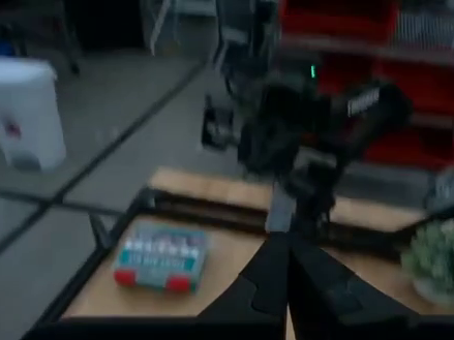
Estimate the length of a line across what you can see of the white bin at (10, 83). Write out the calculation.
Real size: about 71.6 cm
Opposite edges: (6, 56), (21, 169)
Apparent size = sqrt((21 - 6)^2 + (169 - 56)^2) = 114 px
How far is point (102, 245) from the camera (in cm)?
62.3
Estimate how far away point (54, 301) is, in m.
0.527
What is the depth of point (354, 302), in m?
0.062
